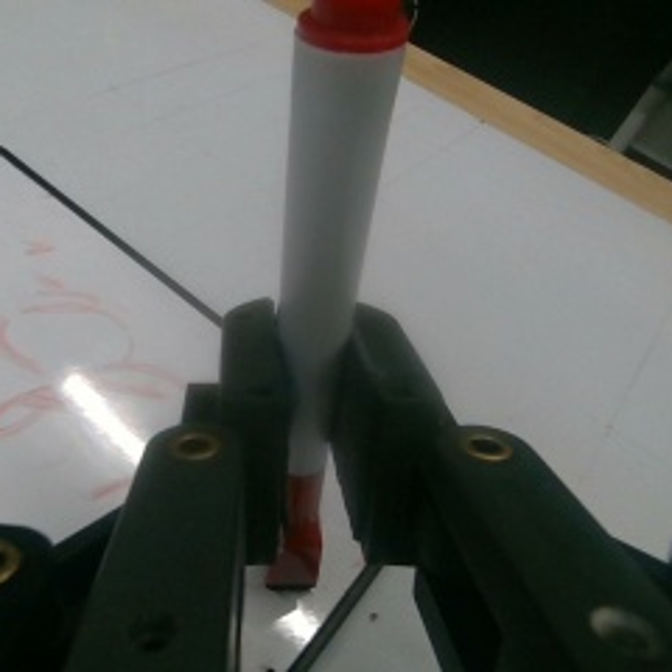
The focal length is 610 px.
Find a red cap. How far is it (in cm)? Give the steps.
Position in the image: (348, 35)
Edges: (298, 26), (407, 26)
Size in the image = 407 − 298 = 109 px
True size ≈ 1.1 cm
Depth = focal length × true size ÷ size in the image = 610 × 1.1 ÷ 109 = 6.2 cm
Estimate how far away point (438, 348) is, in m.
0.20
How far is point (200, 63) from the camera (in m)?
0.31
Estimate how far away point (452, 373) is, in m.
0.20
